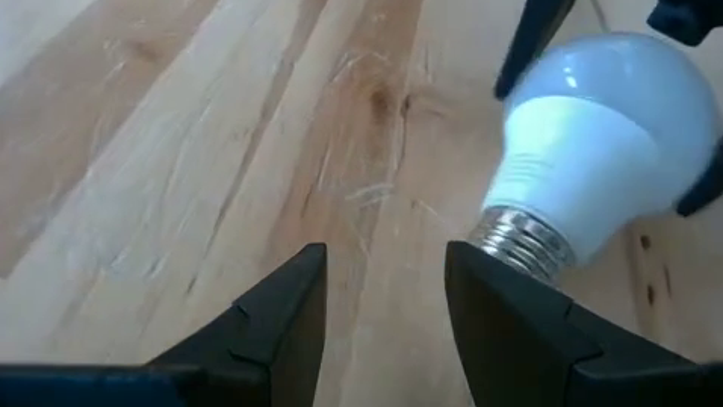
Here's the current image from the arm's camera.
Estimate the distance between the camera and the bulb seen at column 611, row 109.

Around 4.9in

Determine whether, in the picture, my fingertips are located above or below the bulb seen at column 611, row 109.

Below

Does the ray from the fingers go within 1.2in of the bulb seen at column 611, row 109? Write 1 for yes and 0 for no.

0

